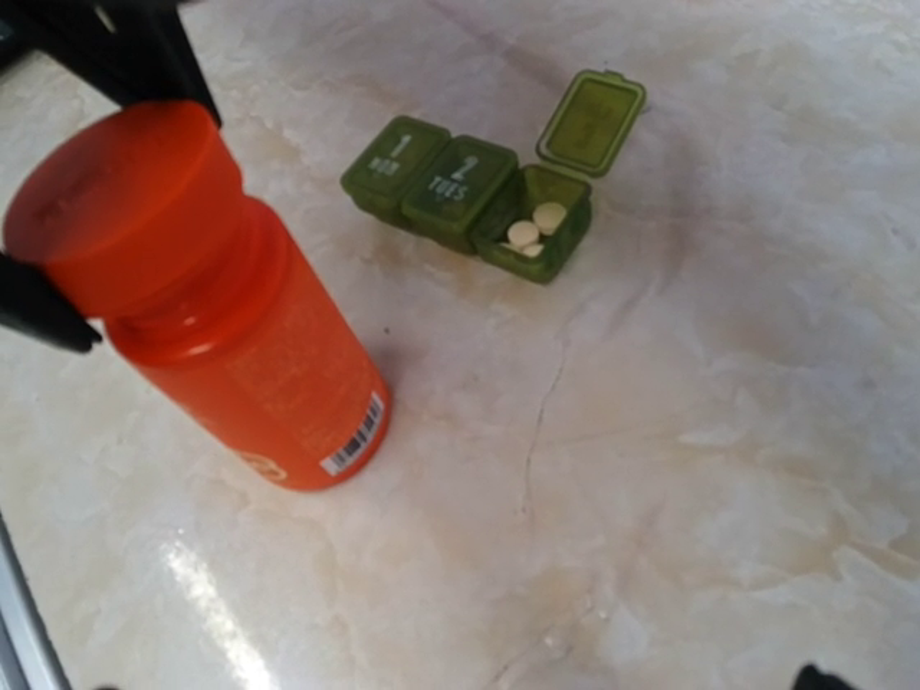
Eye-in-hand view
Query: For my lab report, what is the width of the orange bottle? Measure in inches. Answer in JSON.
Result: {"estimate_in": 1.9}
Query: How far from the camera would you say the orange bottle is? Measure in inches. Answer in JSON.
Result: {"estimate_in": 5.1}
